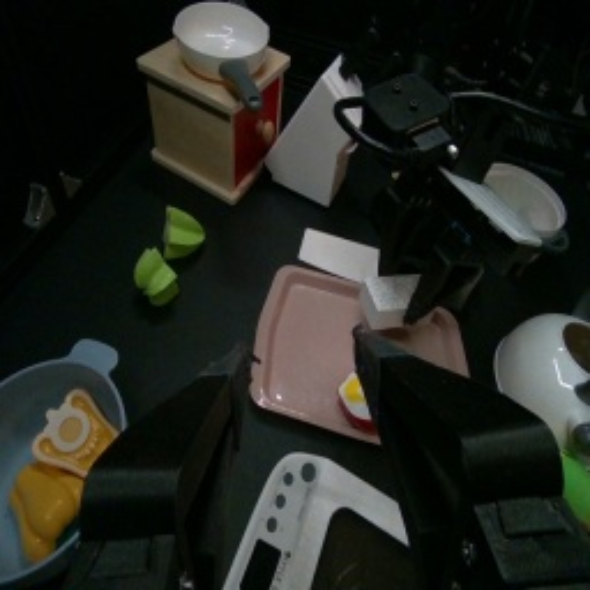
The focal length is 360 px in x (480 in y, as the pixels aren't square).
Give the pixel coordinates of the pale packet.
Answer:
[397, 293]

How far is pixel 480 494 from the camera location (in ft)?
0.234

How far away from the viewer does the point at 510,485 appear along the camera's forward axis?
0.072 m

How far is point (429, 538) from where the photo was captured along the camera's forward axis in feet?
0.328

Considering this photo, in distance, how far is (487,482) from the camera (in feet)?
0.234

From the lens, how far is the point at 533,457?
0.237 feet

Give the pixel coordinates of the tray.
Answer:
(300, 346)

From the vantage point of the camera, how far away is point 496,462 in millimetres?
72

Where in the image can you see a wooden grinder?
(213, 104)

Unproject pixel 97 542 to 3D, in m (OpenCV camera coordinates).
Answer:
(-0.038, 0.035, 0.069)

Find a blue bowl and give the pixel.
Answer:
(21, 418)

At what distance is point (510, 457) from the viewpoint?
0.237 ft

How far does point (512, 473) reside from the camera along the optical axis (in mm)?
72
